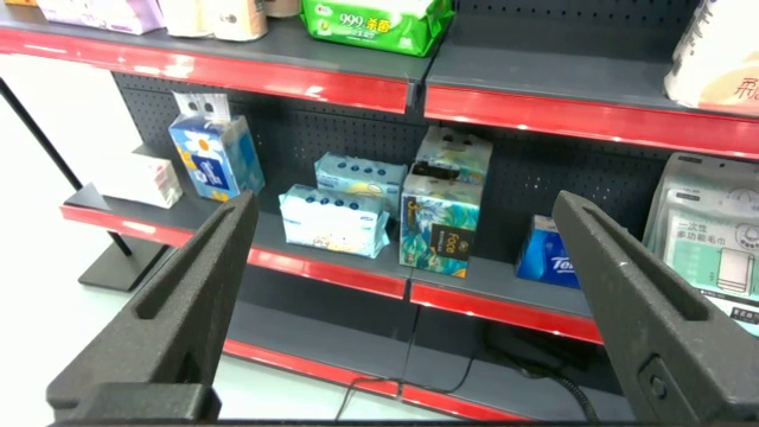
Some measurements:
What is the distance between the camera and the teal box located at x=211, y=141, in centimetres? Estimated at 76.8cm.
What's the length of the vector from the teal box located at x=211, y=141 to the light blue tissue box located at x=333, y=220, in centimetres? 29.4cm or so.
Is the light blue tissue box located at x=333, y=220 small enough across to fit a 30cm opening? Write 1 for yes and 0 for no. 1
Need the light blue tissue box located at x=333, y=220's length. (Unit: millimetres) It comes to about 199mm.
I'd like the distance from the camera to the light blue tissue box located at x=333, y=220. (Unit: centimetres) Roughly 73.1cm from the viewpoint.
